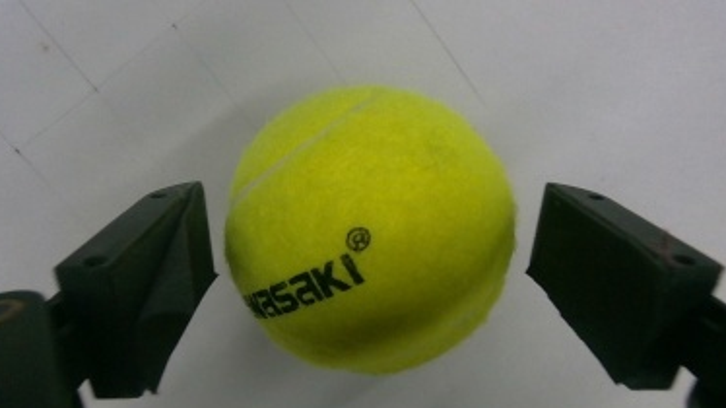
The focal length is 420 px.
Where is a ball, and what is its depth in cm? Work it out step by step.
Pixel: (369, 228)
Opposite edges: (230, 208), (512, 250)
Apparent span = sqrt((512 - 230)**2 + (250 - 208)**2) = 285 px
Physical span ~ 5.9 cm
Depth = focal length * physical span / apparent span = 420 * 5.9 / 285 = 8.7 cm
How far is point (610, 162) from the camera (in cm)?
13.8
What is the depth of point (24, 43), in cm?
12.1
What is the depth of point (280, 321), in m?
0.09
